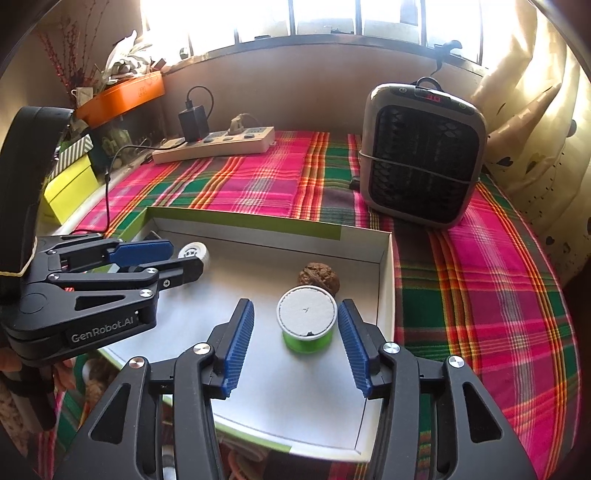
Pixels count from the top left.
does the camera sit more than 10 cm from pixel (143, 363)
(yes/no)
No
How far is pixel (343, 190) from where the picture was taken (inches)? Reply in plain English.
The camera sees pixel (343, 190) at a depth of 10.2 in.
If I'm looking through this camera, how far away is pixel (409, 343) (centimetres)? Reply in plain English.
The range from the camera to pixel (409, 343) is 13.2 cm.
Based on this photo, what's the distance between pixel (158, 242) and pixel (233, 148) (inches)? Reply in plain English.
In the real scene, pixel (158, 242) and pixel (233, 148) are separated by 9.9 in, point to point.
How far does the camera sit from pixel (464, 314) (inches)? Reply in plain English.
In camera coordinates, pixel (464, 314) has a depth of 5.4 in.
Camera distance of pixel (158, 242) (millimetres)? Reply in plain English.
Pixel (158, 242) appears at a camera distance of 163 mm.
